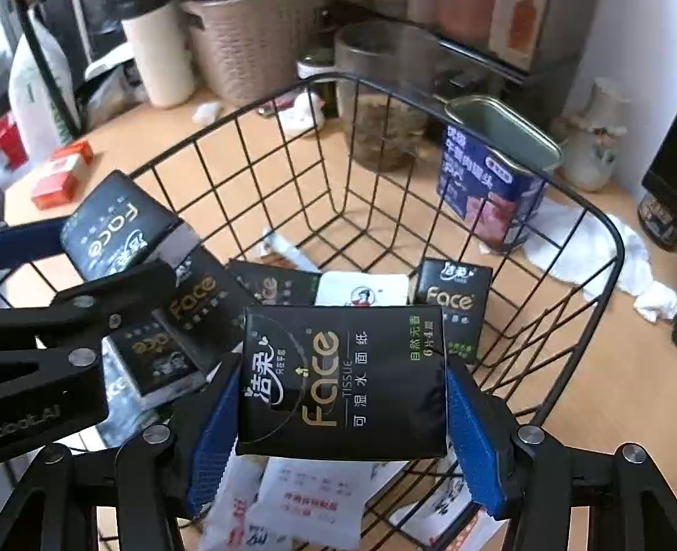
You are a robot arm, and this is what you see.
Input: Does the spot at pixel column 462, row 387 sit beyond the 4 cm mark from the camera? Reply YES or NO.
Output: YES
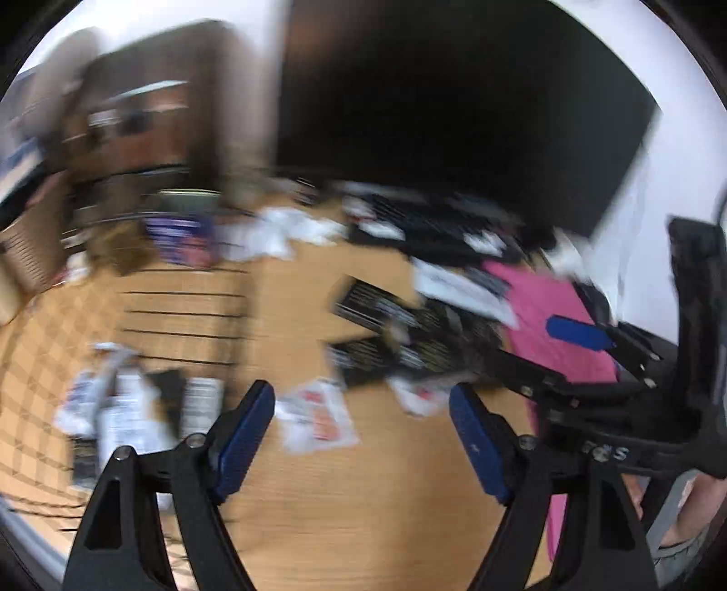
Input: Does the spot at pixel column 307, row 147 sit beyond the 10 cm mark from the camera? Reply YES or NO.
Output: YES
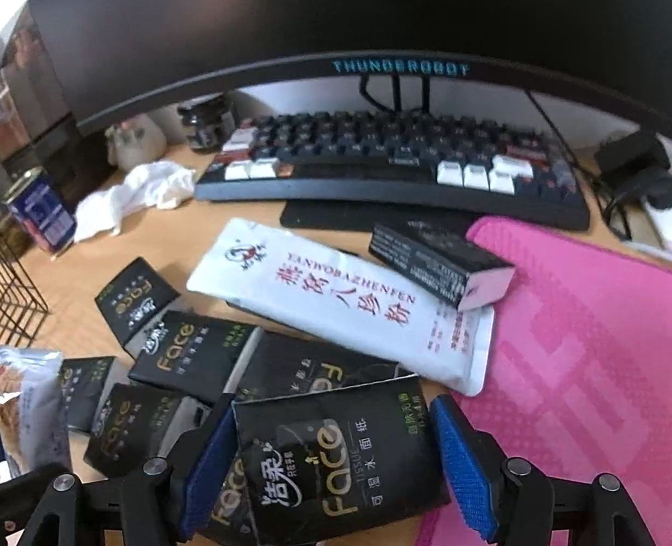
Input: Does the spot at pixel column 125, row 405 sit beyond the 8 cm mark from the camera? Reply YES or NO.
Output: YES
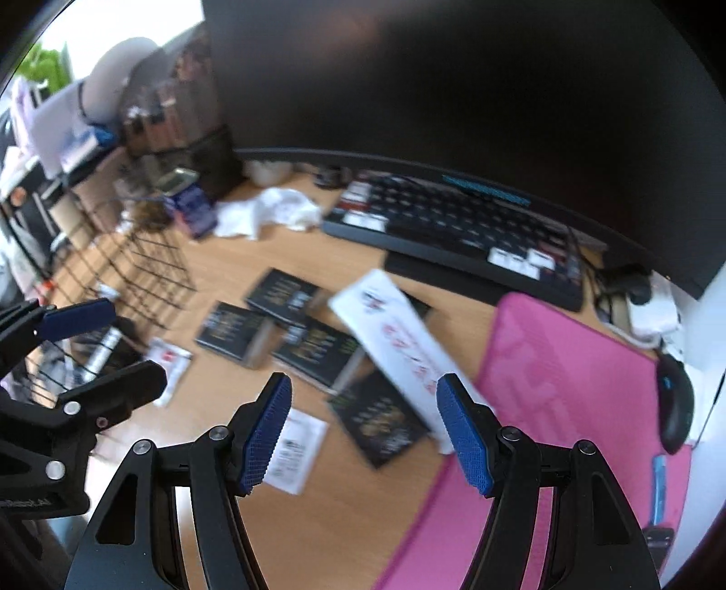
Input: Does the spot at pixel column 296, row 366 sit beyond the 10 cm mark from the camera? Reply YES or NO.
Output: YES
